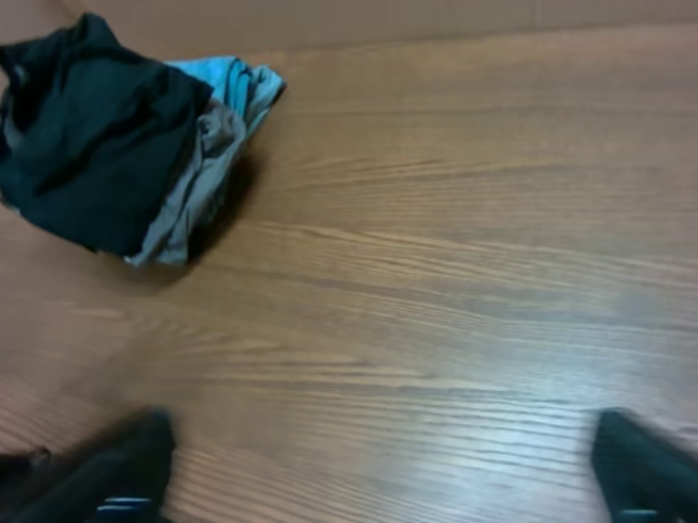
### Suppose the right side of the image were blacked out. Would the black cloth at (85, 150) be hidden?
no

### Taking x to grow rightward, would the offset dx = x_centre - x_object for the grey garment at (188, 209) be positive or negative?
positive

